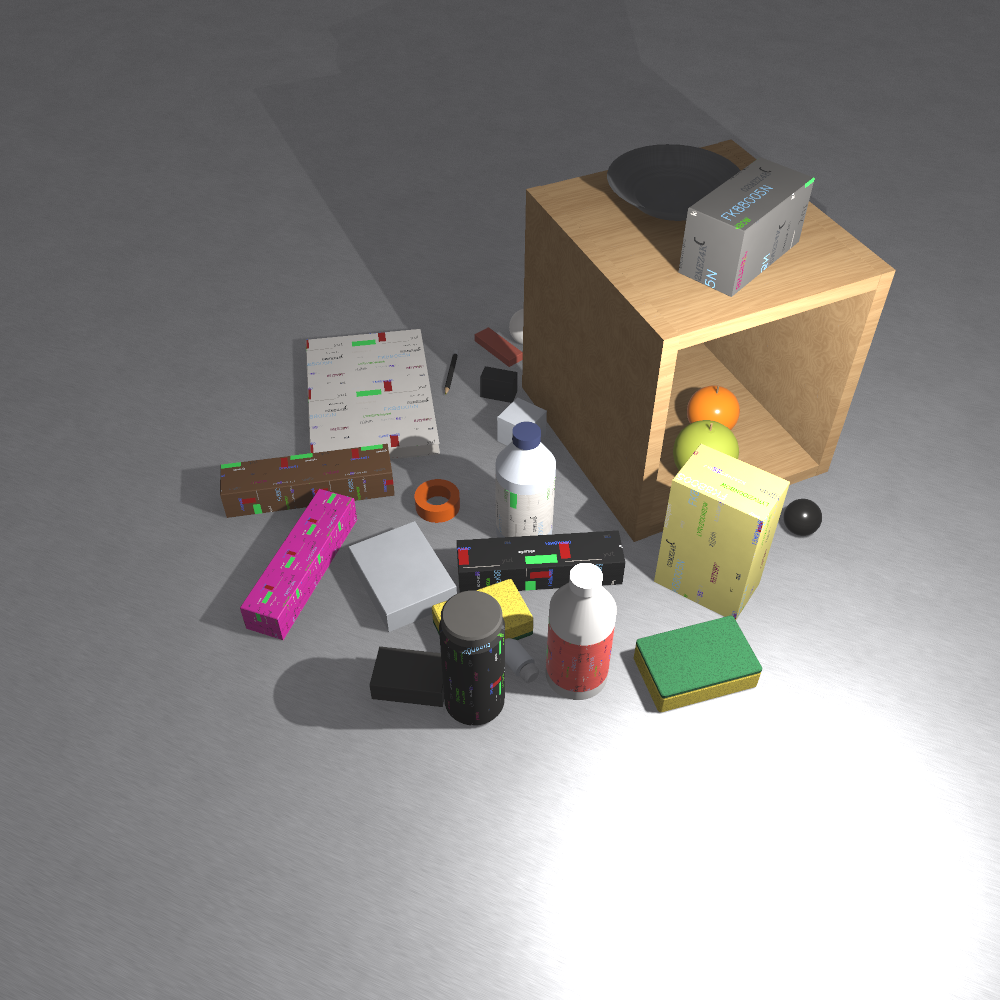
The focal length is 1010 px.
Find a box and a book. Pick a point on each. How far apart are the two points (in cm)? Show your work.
Box: at (305, 479), depth ≈ 117.4 cm
Book: at (371, 394), depth ≈ 130.7 cm
Offset in the image plane ≈ 12.7 cm
Depth offset = 130.7 - 117.4 = 13.3 cm
Distance = sqrt(offset in the image plane^2 + depth offset^2) = sqrt(12.7^2 + 13.3^2) = 18.4 cm
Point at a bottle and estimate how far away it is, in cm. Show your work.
Position in the image: (580, 634)
Opposite edges: (548, 629), (613, 633)
Size in the image = sqrt((613 - 548)^2 + (633 - 629)^2) = 65 px
Real size ≈ 6.1 cm
Distance from the camera = focal length * real size / size in the image = 1010 * 6.1 / 65 = 94.8 cm
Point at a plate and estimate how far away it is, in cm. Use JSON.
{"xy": [668, 178], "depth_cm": 114.2}
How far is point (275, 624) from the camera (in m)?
1.05
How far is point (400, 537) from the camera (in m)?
1.12
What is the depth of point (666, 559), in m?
1.08
